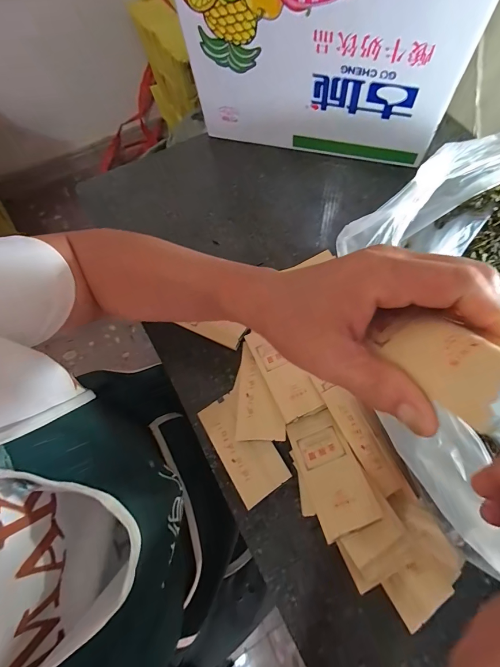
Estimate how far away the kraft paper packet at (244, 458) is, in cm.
34.0
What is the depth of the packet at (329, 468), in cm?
30.9
